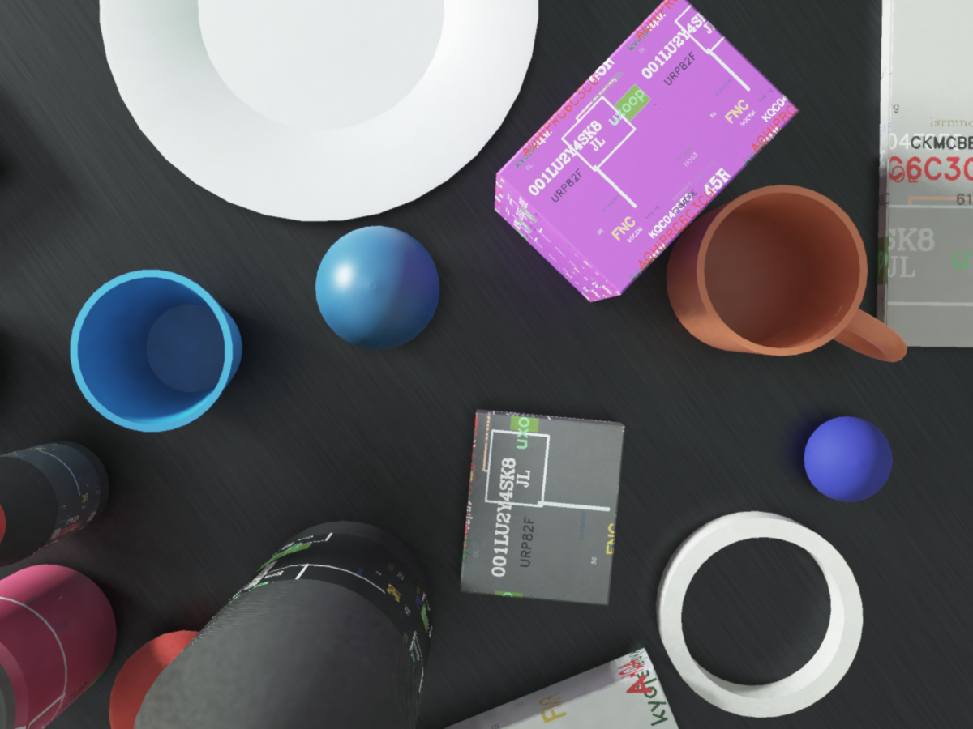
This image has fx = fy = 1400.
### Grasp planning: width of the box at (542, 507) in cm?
about 6.9 centimeters

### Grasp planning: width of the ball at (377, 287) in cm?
about 5.5 centimeters

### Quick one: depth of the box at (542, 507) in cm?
about 64.6 centimeters

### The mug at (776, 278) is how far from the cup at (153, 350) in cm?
about 29.9 centimeters

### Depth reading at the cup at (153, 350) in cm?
about 66.9 centimeters

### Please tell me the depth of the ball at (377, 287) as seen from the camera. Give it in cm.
about 61.5 centimeters

